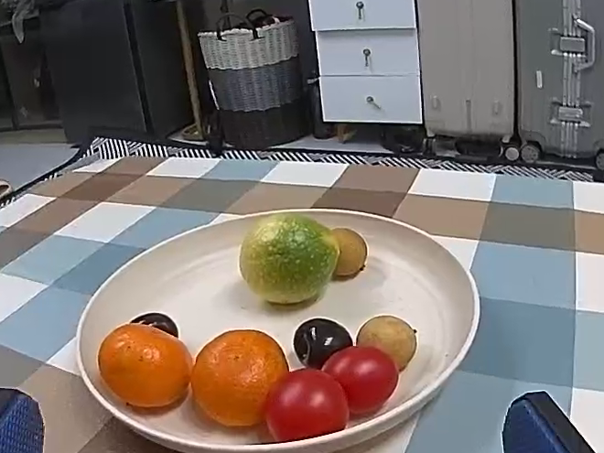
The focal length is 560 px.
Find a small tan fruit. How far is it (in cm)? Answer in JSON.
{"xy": [386, 335], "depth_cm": 23.9}
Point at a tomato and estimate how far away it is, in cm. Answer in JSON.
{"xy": [305, 404], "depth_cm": 19.8}
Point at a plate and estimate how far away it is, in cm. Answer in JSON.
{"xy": [188, 276], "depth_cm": 33.9}
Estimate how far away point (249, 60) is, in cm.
184.2
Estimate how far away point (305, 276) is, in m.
0.285
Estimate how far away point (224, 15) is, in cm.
222.6
